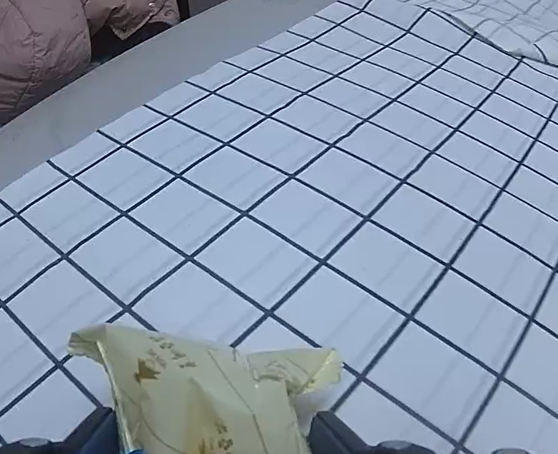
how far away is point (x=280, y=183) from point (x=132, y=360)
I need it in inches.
6.7

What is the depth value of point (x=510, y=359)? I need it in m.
0.209

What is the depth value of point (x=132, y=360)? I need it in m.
0.125

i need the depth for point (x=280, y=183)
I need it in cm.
28.2

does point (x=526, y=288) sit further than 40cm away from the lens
no

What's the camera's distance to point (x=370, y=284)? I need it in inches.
9.3

